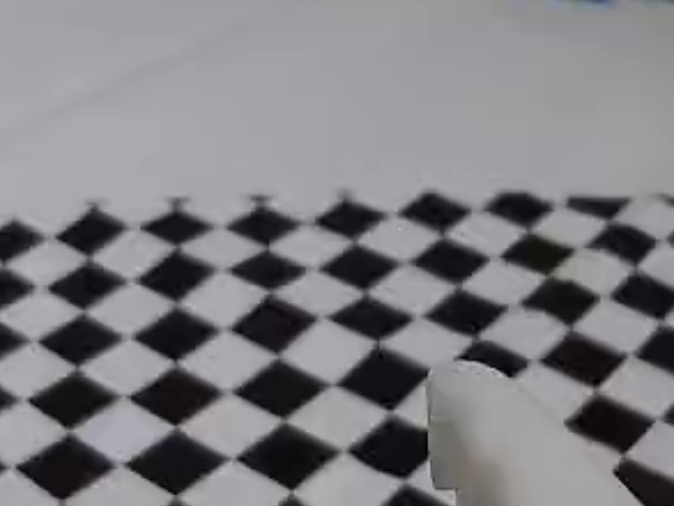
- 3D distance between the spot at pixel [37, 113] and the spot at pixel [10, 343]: 150 millimeters
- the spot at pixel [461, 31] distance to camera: 545 millimeters
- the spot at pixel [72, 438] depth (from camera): 325 millimeters
